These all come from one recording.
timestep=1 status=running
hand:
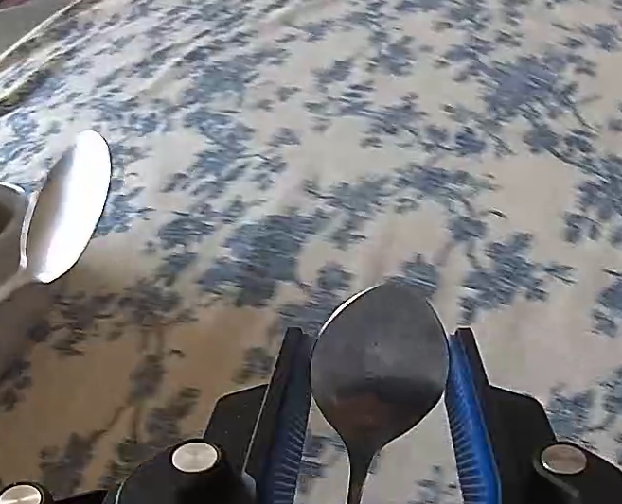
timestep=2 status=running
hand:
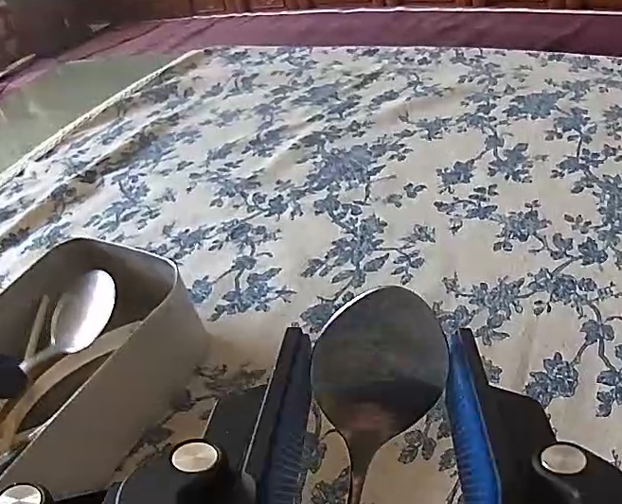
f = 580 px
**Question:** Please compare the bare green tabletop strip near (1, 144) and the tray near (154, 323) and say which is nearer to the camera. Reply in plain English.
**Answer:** Weighing the bare green tabletop strip near (1, 144) against the tray near (154, 323) for camera distance, the nearer is the tray.

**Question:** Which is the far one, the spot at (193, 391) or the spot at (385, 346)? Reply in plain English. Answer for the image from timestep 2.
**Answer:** Comparing how far the spot at (193, 391) and the spot at (385, 346) are from the camera, the farther is the spot at (193, 391).

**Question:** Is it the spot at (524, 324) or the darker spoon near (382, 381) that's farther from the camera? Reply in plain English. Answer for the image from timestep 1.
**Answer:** Comparing the spot at (524, 324) with the darker spoon near (382, 381), the object at greater depth is the spot at (524, 324).

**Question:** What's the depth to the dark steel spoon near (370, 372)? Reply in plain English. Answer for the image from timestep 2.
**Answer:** The scene depth at the dark steel spoon near (370, 372) is 117 millimetres.

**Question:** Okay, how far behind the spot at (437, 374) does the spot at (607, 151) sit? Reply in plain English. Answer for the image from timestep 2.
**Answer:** Along the optical axis, the spot at (607, 151) is offset behind the spot at (437, 374) by 296 millimetres.

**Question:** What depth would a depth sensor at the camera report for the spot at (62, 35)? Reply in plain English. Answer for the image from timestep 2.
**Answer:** The distance between the lens and the spot at (62, 35) is 1786 millimetres.

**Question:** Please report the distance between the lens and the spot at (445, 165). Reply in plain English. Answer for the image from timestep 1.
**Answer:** The camera sees the spot at (445, 165) at a depth of 303 millimetres.

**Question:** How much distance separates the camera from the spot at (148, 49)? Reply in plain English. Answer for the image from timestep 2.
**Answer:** The z-distance from the camera to the spot at (148, 49) is 1408 millimetres.

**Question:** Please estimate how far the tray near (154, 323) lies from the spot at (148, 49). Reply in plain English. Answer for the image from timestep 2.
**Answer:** As the crow flies, the tray near (154, 323) to the spot at (148, 49) is 1295 millimetres.

